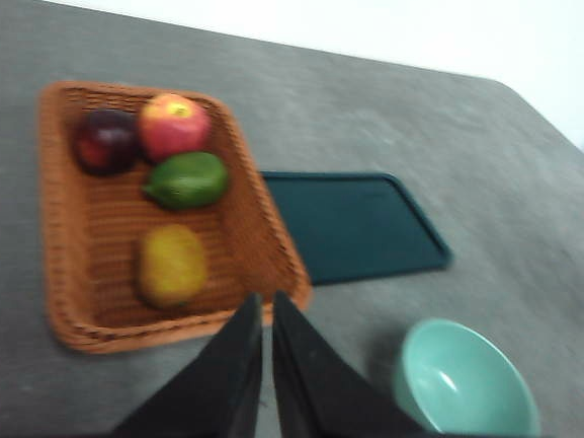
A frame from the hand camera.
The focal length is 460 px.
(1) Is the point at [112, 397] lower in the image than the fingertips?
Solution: yes
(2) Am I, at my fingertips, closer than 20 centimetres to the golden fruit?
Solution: no
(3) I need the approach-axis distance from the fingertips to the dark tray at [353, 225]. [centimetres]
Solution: 40.0 centimetres
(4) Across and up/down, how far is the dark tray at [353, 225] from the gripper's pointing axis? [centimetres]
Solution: 10.2 centimetres to the right, then 15.6 centimetres down
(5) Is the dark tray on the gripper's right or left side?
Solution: right
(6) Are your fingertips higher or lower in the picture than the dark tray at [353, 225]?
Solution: lower
